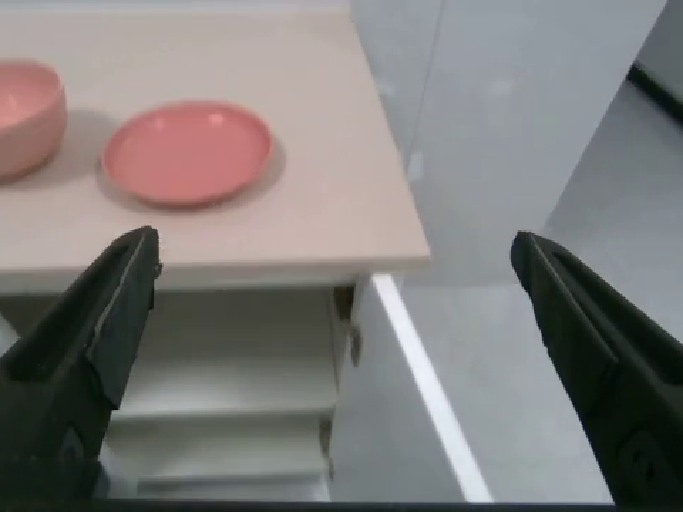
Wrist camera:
- How much is the distance from the point at x=534, y=182 to the point at x=93, y=66?
1. 0.957 m 2. 0.208 m 3. 2.055 m 4. 0.446 m
- 1
- Taking depth into account, what's the distance between the point at x=362, y=202 and the point at x=673, y=145?
1. 1.965 m 2. 0.996 m 3. 3.876 m
- 1
- Estimate depth: the point at x=161, y=152.
1. 0.473 m 2. 0.268 m 3. 0.152 m
- 1
- Tell me the depth offset from the point at x=534, y=182 to the point at x=673, y=145.
1. 1.131 m 2. 0.766 m
- 2
- Camera distance of the point at x=93, y=66?
1. 0.421 m 2. 0.606 m 3. 0.292 m
- 2
- Could you estimate how far the point at x=189, y=386 is from the camera?
1. 0.683 m 2. 1.349 m
- 1
- Need to know if the point at x=362, y=202 is further from the camera than the point at x=621, y=205.
1. Yes 2. No
- 2
